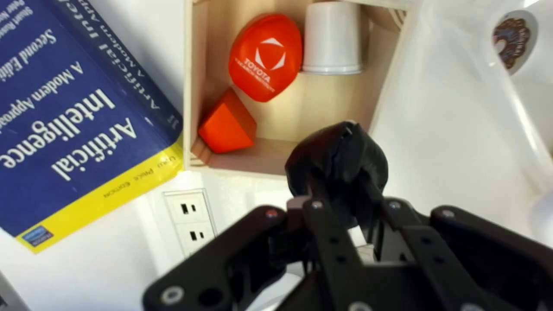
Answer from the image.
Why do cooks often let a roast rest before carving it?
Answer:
So it keeps more of its juices.
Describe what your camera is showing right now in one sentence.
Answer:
A black gripper is over a white surface, near an open light-wood box holding a white cup and two red-orange objects, with a blue and yellow artificial intelligence textbook to the left and a white power outlet below it.
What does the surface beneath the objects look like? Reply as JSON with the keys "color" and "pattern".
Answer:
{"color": "white", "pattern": "plain"}
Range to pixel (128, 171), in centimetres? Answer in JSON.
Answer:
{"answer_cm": 25.0}
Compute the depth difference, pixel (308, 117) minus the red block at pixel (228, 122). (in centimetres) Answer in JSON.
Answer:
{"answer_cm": 4.2}
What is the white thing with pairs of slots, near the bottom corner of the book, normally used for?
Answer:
It is used for plugging in electrical devices to give them power.
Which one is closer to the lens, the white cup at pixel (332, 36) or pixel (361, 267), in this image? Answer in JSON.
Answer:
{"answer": "pixel (361, 267)"}
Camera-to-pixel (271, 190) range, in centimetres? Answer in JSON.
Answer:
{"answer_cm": 31.2}
